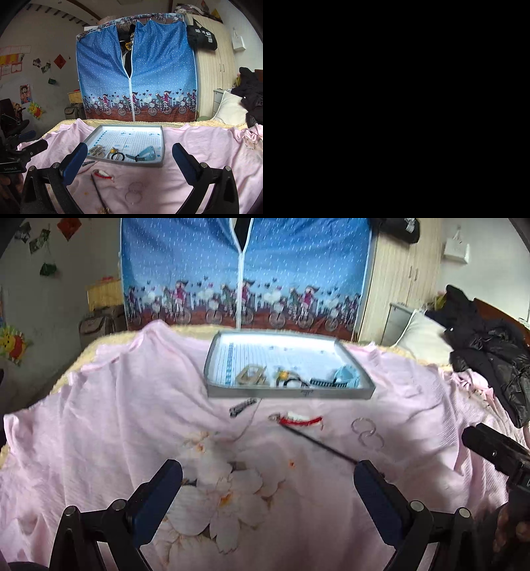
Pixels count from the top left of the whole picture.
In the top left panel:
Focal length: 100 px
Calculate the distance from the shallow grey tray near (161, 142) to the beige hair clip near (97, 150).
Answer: 27.0 cm
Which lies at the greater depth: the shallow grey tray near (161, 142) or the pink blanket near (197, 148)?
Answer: the shallow grey tray
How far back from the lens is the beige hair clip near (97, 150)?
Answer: 36.8 cm
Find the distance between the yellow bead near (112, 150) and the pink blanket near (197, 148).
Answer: 34.2 cm
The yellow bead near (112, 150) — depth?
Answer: 38.3 cm
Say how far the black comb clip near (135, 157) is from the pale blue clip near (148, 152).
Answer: 5.0 cm
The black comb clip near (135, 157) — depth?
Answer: 33.2 cm
